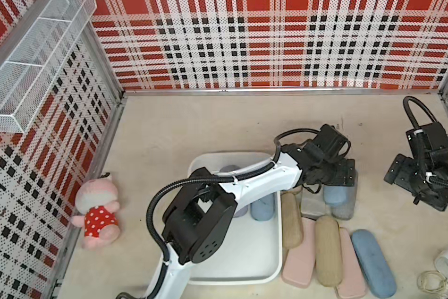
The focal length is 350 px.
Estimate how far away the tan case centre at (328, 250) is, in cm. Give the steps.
Physical size ≈ 16.2 cm
Opposite edges: (328, 215), (328, 286)
Size in the image = 286 - 215 = 71 px
Depth = focal length × physical size / size in the image = 350 × 16.2 / 71 = 79.9 cm
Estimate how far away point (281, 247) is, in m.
0.81
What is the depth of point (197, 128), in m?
1.13
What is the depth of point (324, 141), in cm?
72.8
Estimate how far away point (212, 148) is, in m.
1.08
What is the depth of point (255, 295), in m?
0.81
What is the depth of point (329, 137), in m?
0.72
